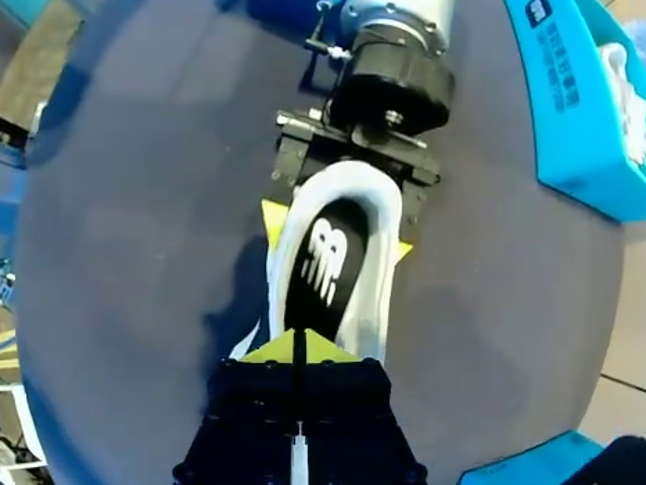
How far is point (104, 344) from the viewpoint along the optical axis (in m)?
0.23

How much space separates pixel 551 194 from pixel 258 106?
378 mm

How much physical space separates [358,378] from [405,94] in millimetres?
143

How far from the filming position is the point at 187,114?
0.24m

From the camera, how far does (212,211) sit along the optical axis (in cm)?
24.8

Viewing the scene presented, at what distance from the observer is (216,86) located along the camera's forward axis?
0.25 metres

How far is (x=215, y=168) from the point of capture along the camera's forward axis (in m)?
0.25

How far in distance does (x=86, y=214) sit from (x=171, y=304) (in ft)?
0.44

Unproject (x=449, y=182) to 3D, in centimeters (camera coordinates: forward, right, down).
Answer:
(27.7, 13.2, -6.0)

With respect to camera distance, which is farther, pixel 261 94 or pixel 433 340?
pixel 433 340

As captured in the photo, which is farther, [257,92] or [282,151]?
[257,92]

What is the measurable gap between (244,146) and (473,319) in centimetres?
29.4

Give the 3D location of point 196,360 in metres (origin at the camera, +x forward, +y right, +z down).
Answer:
(0.244, -0.119, 0.116)

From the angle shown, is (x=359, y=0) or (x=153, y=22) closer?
(x=359, y=0)

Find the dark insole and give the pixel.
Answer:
(325,263)

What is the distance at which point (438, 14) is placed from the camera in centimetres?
16.3

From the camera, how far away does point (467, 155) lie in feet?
0.92

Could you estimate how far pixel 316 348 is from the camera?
102 millimetres
